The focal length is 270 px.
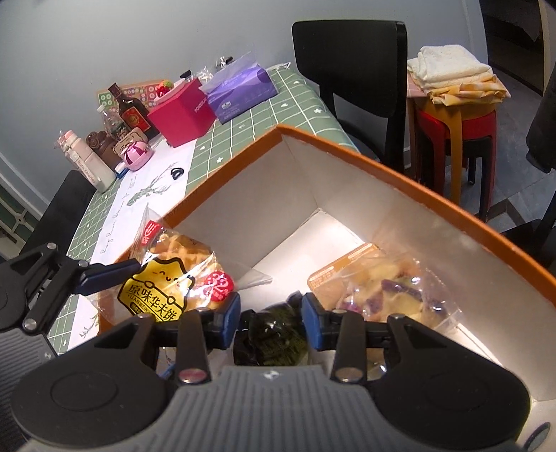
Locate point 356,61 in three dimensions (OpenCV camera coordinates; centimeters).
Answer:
(14.5, -30.3, 40.8)

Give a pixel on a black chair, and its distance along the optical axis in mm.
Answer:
(351, 73), 442 mm

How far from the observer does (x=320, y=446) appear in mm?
35

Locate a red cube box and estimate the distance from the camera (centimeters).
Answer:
(183, 112), 55.0 centimeters

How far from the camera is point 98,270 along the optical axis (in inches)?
5.76

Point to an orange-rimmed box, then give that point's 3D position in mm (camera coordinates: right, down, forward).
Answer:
[347, 151], at (42, -46, 155)

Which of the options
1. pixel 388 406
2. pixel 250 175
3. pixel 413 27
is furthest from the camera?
pixel 413 27

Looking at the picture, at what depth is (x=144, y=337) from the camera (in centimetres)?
6.8

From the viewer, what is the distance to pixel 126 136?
30.73 inches

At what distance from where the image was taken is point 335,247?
0.26 meters

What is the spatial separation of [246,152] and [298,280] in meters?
0.13

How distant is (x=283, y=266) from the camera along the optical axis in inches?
10.54

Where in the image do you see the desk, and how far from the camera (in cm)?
[261, 115], 52.0 cm

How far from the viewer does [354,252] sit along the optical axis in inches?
9.11

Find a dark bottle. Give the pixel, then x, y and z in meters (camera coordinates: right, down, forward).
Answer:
(131, 108), at (-0.498, -0.408, 0.752)

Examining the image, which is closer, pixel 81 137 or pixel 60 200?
pixel 60 200

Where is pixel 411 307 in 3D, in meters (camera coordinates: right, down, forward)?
(0.078, 0.047, 0.137)

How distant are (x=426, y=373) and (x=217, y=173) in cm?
19.7

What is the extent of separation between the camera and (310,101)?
473 millimetres

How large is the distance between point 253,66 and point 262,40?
26.9cm

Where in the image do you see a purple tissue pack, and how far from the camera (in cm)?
(240, 87), 53.2 cm

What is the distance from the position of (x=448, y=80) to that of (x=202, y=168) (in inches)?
26.43
